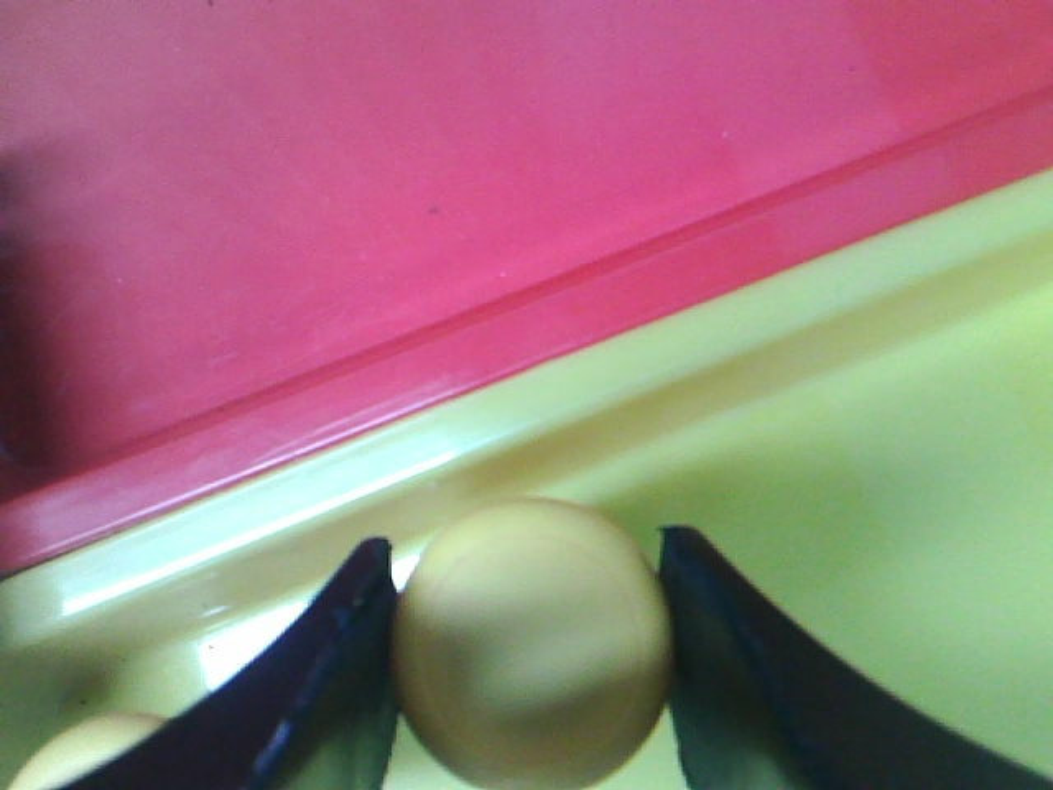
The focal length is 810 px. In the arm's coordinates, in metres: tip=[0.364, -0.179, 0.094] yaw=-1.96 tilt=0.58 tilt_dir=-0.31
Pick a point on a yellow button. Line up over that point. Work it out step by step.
Yellow button: at (532, 642)
Going straight down, the gripper lands at: (542, 598)
Error right in the image ≈ 0.000 m
Error up in the image ≈ -0.004 m
Image right, in the arm's axes = (cos(yaw), sin(yaw)) = (cos(-1.96), sin(-1.96)) = (-0.379, -0.925)
Image up, in the arm's axes = (-sin(yaw), cos(yaw)) = (0.925, -0.379)
Move = error right * image right + error up * image up = 0.000 * (-0.379, -0.925) + (-0.004) * (0.925, -0.379) = (-0.004, 0.002) m
Goal = tip + move = (0.364, -0.179) + (-0.004, 0.002) = (0.360, -0.177) m
Length of the move = sqrt((-0.004)^2 + 0.002^2) = 0.004 m
Lined up before moving (within 0.02 m)? 0.004 < 0.02, so yes
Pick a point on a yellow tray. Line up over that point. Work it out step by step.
Yellow tray: at (858, 445)
Going straight down, the gripper lands at: (542, 598)
Error right in the image ≈ 0.072 m
Error up in the image ≈ 0.031 m
Image right, in the arm's axes = (cos(yaw), sin(yaw)) = (cos(-1.96), sin(-1.96)) = (-0.379, -0.925)
Image up, in the arm's axes = (-sin(yaw), cos(yaw)) = (0.925, -0.379)
Move = error right * image right + error up * image up = 0.072 * (-0.379, -0.925) + 0.031 * (0.925, -0.379) = (0.001, -0.078) m
Goal = tip + move = (0.364, -0.179) + (0.001, -0.078) = (0.365, -0.257) m
Length of the move = sqrt(0.001^2 + (-0.078)^2) = 0.078 m
Lined up before moving (within 0.02 m)? 0.078 >= 0.02, so no
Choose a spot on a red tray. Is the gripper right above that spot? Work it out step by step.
Red tray: at (410, 199)
Going straight down, the gripper lands at: (542, 598)
Error right in the image ≈ -0.035 m
Error up in the image ≈ 0.097 m
Image right, in the arm's axes = (cos(yaw), sin(yaw)) = (cos(-1.96), sin(-1.96)) = (-0.379, -0.925)
Image up, in the arm's axes = (-sin(yaw), cos(yaw)) = (0.925, -0.379)
Move = error right * image right + error up * image up = -0.035 * (-0.379, -0.925) + 0.097 * (0.925, -0.379) = (0.103, -0.004) m
Goal = tip + move = (0.364, -0.179) + (0.103, -0.004) = (0.467, -0.183) m
Length of the move = sqrt(0.103^2 + (-0.004)^2) = 0.103 m
Lined up (within 0.02 m)? 0.103 >= 0.02, so no
